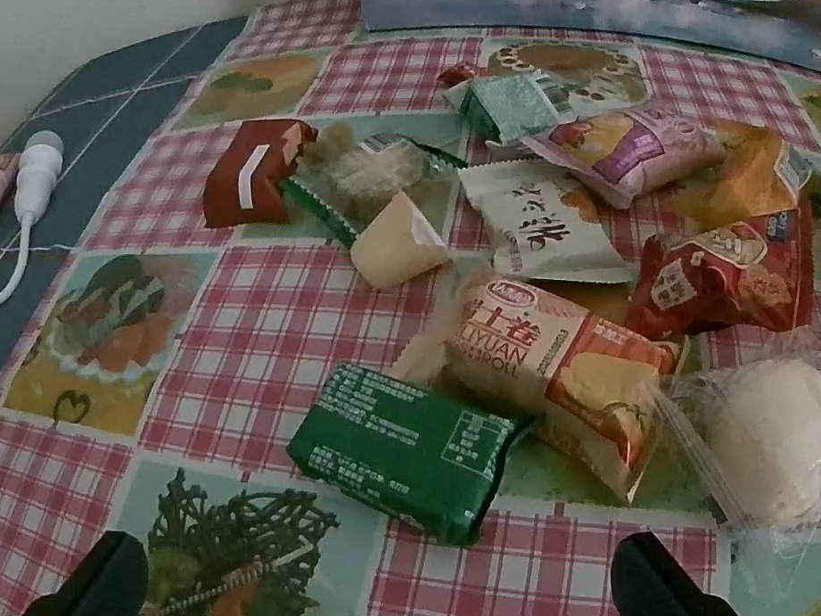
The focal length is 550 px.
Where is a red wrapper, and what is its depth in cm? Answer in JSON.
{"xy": [743, 272], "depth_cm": 16.0}
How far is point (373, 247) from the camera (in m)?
0.233
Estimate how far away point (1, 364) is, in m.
0.289
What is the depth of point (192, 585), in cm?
19.5
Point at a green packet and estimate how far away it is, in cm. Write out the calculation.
Pixel: (411, 453)
Endpoints: (311, 408), (496, 488)
Size in pixels = √((496 - 311)² + (488 - 408)²) = 202 px
Actual size ≈ 7.1 cm
Distance from the camera = focal length · actual size / size in pixels = 550 · 7.1 / 202 = 19.3 cm
